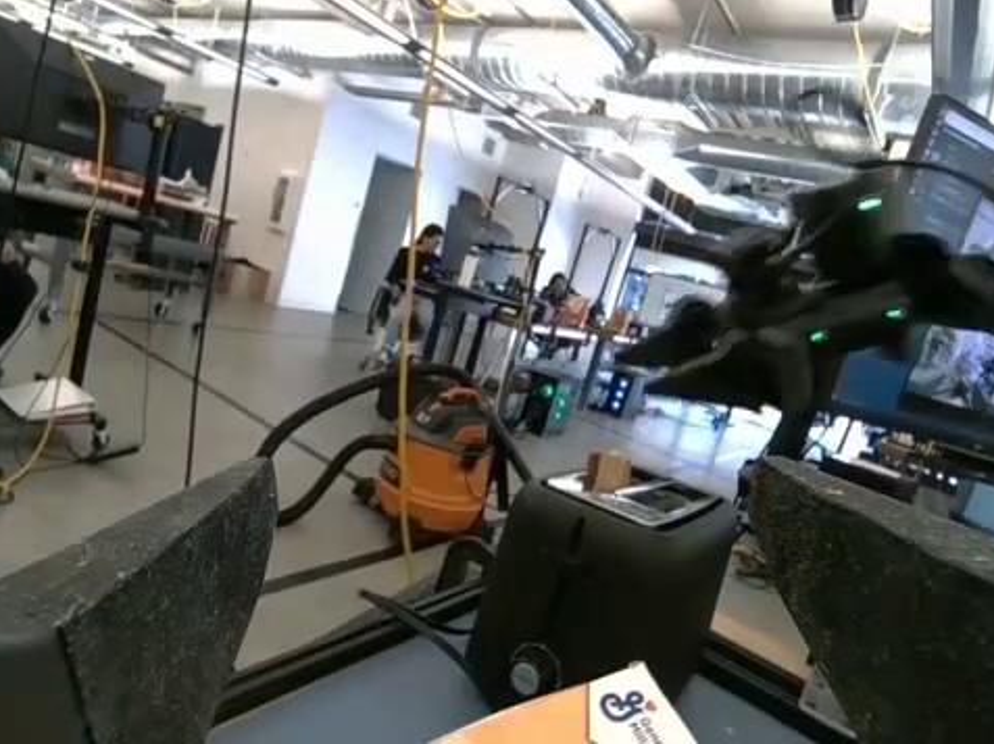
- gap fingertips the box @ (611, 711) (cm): 20.0
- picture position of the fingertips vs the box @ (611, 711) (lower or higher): higher
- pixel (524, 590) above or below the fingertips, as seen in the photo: below
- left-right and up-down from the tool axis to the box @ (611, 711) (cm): right: 5.2, then down: 16.0
